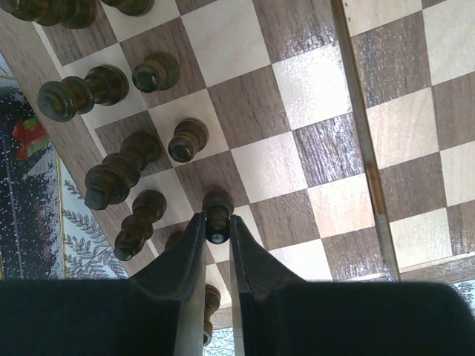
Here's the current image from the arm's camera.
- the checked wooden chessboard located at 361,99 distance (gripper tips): 8.3 cm
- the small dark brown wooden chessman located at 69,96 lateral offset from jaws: Left 4.9 cm
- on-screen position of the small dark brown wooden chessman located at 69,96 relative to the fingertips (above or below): Above
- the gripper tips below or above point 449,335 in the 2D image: Above
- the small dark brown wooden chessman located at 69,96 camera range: 10.5 cm
